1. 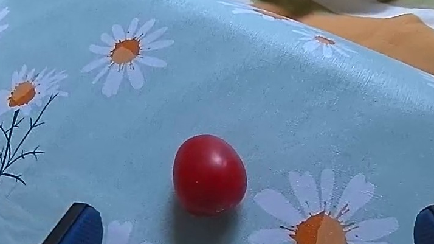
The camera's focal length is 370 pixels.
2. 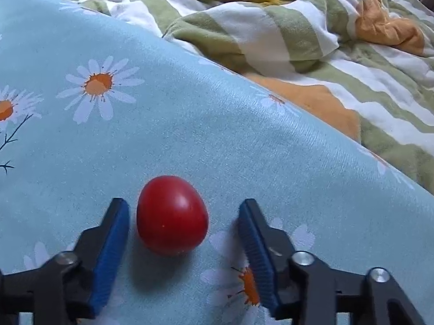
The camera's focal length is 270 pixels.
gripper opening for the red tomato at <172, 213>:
1 inch
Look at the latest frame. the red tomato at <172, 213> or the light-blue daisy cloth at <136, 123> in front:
The red tomato
